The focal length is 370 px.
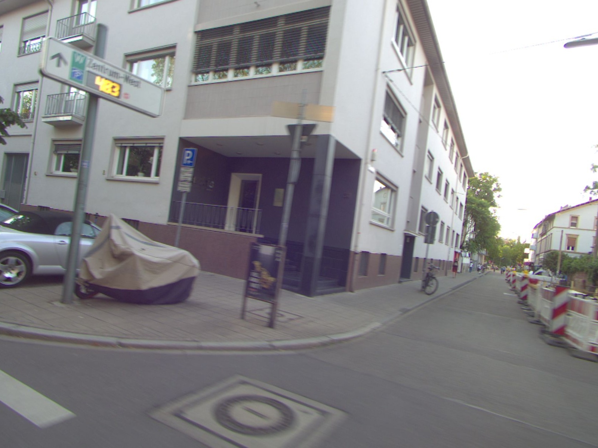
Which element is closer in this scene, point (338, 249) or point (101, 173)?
point (338, 249)

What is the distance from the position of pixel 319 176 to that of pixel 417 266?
539 inches

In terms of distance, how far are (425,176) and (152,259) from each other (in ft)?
57.6

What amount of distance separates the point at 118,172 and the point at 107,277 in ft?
31.3

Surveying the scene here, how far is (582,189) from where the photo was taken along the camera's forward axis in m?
29.8

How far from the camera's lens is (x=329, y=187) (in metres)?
9.67

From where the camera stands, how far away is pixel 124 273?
5637 mm

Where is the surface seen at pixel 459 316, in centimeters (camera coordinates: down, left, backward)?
(255, -459, -1064)

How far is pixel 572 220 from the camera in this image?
59107 millimetres

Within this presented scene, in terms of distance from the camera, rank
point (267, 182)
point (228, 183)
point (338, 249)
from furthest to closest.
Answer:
point (228, 183) → point (267, 182) → point (338, 249)

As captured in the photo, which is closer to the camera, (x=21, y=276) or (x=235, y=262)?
(x=21, y=276)

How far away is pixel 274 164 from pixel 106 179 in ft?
20.6

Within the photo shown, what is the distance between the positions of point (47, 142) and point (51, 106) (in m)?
1.45

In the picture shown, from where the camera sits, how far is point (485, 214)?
4287cm

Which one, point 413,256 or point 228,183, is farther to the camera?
point 413,256

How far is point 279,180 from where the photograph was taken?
511 inches

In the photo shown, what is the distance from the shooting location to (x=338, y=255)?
38.5 ft

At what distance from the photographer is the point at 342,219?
11744mm

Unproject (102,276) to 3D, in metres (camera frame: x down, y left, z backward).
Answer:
(0.78, 3.06, -5.63)

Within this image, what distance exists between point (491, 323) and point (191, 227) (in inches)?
351

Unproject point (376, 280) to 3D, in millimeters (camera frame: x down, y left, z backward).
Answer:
(2070, -2963, -14191)

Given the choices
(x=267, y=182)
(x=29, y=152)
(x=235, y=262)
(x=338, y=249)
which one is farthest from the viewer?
(x=29, y=152)

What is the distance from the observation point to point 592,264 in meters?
29.8
